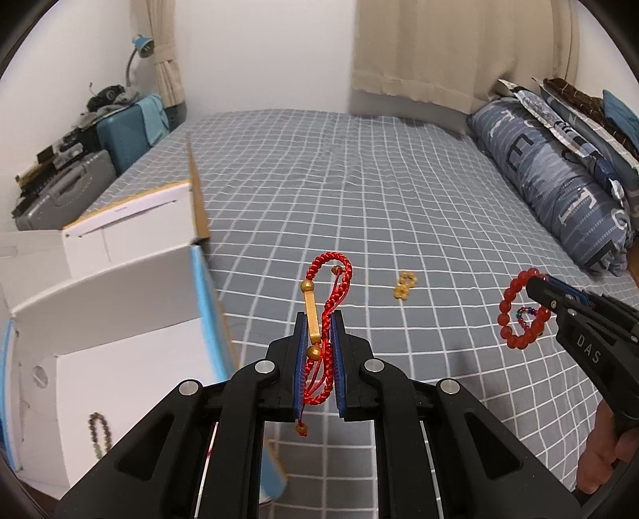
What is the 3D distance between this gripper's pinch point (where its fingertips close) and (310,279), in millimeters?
26

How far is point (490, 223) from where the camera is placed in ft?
1.68

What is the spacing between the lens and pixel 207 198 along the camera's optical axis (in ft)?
1.76

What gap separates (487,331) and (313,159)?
0.64 m

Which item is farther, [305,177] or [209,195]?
[305,177]

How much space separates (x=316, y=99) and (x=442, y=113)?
1.987 ft

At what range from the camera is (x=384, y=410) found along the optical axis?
5.6cm

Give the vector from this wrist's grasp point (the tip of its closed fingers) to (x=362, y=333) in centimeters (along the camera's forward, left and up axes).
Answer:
(16.2, -5.6, -5.5)

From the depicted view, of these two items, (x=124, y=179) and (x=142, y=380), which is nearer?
(x=142, y=380)

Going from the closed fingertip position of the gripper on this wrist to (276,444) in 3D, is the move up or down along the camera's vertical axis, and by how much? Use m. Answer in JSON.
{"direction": "down", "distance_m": 0.152}

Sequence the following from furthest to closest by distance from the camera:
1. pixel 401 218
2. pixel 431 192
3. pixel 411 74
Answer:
pixel 411 74
pixel 431 192
pixel 401 218

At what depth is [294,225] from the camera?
460mm

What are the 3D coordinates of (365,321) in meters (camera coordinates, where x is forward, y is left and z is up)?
(0.306, -0.061, -0.077)

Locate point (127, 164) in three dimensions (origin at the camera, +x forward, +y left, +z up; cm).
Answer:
(72.4, 78.2, 40.0)

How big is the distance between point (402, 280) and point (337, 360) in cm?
30.3

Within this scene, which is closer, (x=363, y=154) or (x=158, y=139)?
(x=363, y=154)

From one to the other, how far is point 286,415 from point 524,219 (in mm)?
826

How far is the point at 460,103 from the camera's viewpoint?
0.73m

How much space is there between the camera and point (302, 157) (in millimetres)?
717

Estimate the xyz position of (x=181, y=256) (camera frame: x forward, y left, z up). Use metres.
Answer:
(0.223, 0.138, 0.005)

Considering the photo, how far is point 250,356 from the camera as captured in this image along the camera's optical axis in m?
0.27

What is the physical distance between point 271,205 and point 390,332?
359 mm

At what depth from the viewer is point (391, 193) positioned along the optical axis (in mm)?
578

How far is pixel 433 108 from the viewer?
2.931 ft

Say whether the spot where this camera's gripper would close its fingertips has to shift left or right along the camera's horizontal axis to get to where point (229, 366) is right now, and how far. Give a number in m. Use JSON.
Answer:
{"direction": "left", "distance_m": 0.071}

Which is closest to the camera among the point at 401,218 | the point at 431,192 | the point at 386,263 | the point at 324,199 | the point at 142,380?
the point at 142,380

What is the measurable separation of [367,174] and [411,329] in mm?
482
